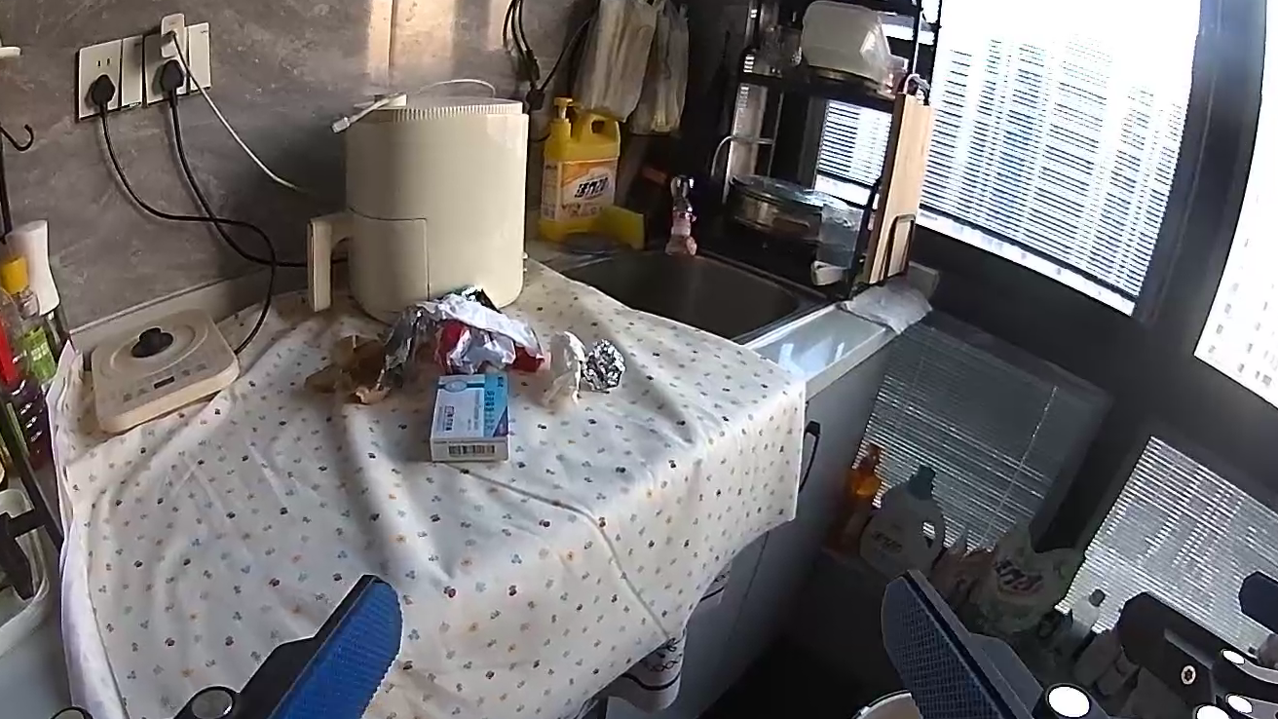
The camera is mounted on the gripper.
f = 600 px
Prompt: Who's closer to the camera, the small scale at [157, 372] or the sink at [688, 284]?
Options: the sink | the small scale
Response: the small scale

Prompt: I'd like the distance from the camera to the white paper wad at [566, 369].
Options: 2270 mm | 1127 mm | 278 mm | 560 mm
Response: 560 mm

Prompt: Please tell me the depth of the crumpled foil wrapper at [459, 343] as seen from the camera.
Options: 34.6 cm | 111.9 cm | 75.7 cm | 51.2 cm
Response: 51.2 cm

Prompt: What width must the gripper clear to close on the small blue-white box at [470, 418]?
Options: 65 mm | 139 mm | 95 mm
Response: 65 mm

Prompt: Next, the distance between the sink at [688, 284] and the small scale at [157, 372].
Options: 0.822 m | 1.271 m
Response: 0.822 m

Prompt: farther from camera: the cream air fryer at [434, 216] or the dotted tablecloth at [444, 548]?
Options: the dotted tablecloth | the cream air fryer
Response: the cream air fryer

